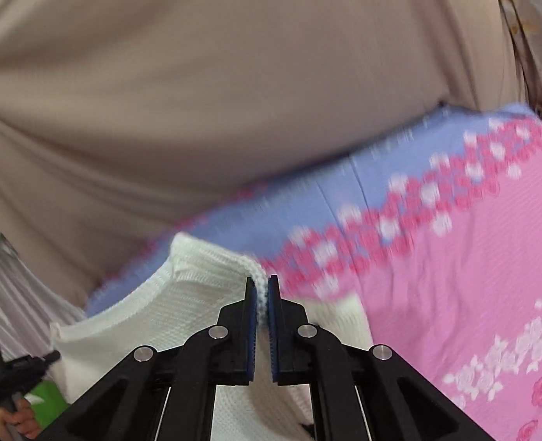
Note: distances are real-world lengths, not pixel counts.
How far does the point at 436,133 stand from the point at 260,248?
1.384ft

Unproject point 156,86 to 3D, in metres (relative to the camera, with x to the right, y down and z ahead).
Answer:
(-0.190, -0.226, 0.328)

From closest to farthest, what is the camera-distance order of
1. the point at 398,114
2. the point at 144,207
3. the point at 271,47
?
the point at 271,47 < the point at 398,114 < the point at 144,207

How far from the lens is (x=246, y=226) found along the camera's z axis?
51.6cm

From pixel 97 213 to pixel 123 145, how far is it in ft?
0.994

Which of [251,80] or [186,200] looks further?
[186,200]

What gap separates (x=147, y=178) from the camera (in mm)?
527

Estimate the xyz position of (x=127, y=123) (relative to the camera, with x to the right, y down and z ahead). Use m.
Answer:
(-0.270, -0.186, 0.372)

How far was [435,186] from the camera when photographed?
32.0cm

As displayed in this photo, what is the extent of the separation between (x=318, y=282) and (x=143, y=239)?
611mm

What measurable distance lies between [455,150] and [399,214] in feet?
0.598

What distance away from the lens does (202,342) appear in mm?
68

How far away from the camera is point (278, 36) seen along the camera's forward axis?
0.934ft

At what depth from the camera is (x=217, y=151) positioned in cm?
45.5

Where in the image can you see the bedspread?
(476, 255)

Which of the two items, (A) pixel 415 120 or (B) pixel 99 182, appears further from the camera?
(B) pixel 99 182

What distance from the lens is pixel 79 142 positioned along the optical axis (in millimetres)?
390

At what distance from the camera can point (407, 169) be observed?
14.62 inches
